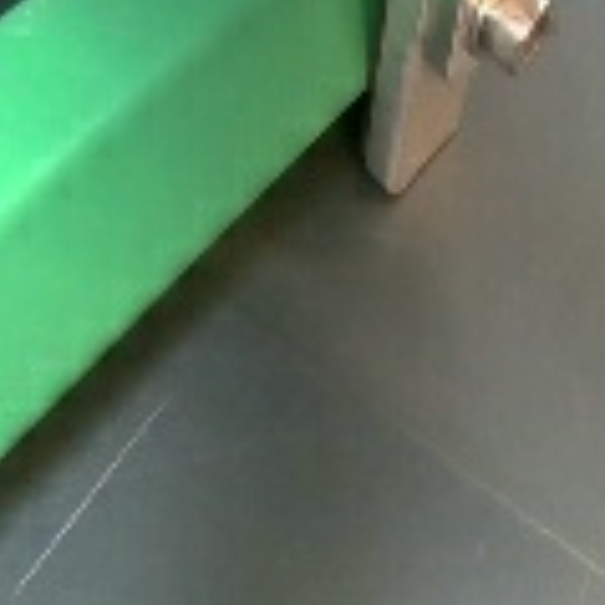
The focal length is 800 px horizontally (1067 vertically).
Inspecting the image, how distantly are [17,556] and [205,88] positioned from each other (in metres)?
0.058

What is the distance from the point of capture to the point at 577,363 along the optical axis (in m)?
0.129

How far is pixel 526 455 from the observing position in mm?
123

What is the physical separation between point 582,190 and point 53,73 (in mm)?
91

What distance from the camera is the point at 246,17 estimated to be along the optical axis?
0.121 metres

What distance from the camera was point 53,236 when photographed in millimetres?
112

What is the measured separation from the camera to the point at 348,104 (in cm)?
14.8

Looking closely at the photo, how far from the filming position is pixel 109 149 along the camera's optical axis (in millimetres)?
112

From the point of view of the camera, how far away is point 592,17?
15.7 cm

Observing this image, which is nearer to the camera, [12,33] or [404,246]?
[12,33]

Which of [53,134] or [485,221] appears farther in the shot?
[485,221]

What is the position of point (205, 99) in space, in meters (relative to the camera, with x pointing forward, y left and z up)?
(0.121, 0.015, 0.024)

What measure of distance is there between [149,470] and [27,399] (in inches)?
0.82

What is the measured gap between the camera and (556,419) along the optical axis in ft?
0.412

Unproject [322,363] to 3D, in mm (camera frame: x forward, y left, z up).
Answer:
(127, -3, -7)

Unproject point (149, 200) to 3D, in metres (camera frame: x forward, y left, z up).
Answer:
(0.122, 0.024, 0.012)

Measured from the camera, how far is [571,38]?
0.509ft
